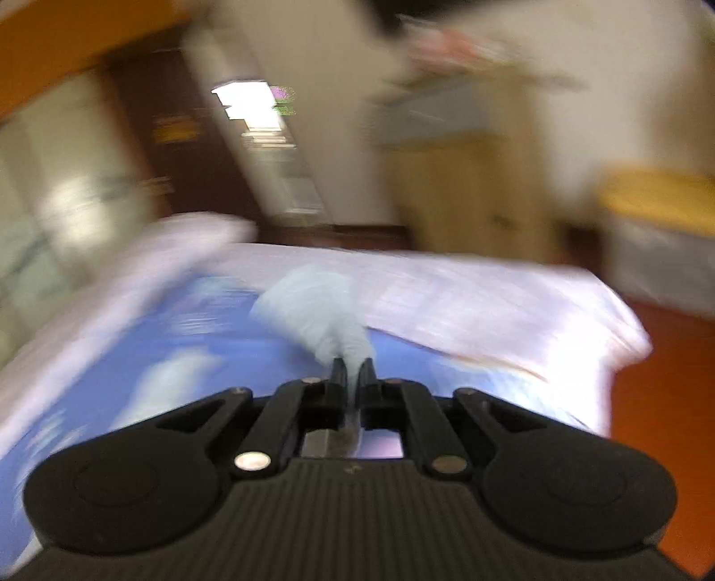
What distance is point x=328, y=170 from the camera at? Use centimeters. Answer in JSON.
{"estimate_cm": 176.8}
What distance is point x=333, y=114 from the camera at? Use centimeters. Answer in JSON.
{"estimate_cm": 145.3}
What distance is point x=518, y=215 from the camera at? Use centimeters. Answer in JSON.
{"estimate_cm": 83.8}
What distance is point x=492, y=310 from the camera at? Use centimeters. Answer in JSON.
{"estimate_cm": 31.5}
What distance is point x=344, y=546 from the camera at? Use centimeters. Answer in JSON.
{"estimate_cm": 3.7}
